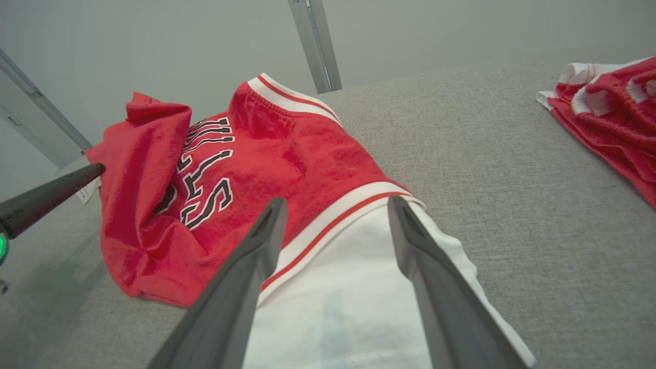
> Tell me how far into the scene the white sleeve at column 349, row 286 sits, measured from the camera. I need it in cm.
Somewhere near 14.3 cm.
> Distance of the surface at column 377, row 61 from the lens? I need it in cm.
Estimated at 64.7 cm.
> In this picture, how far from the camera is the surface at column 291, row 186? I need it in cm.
It's 18.0 cm away.
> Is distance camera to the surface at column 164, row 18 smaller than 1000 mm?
yes
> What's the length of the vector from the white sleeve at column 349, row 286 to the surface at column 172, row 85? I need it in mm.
About 859 mm, straight-line.
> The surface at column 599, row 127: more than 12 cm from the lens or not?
yes
